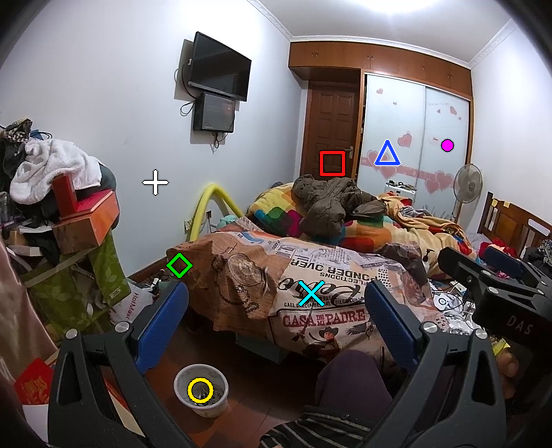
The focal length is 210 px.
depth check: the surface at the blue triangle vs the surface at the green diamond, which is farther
The surface at the blue triangle.

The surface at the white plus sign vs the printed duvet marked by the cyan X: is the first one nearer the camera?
No.

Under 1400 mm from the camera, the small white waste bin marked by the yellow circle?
Yes.

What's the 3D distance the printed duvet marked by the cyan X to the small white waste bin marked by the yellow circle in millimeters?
610 mm.

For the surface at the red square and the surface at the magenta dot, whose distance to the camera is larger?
The surface at the red square.

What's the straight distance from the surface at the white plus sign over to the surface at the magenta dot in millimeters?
3037 mm.

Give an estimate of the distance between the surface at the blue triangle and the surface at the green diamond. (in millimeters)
2473 mm.

